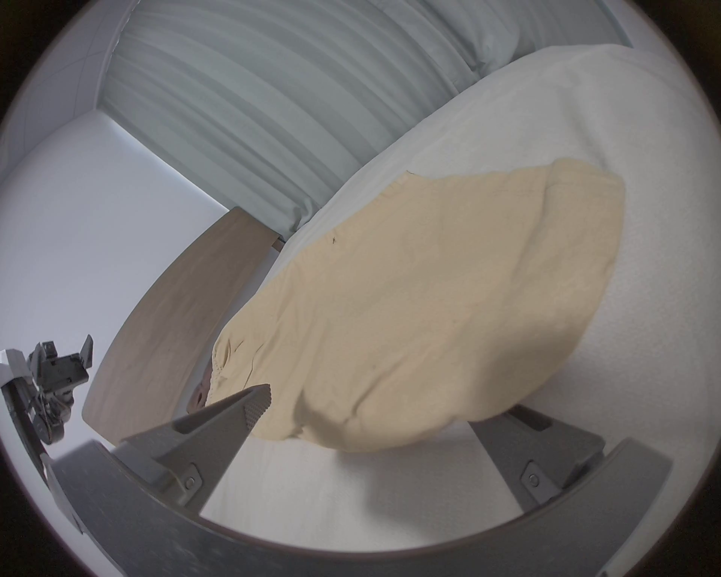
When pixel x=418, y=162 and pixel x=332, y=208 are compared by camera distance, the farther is pixel x=332, y=208.
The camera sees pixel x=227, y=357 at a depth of 30.1 centimeters.
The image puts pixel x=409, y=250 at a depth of 13.2 centimeters.
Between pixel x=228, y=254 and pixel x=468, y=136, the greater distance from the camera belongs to pixel x=228, y=254.
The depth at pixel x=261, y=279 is 112.0 centimeters.
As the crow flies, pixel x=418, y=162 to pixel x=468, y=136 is 9.5 centimeters.
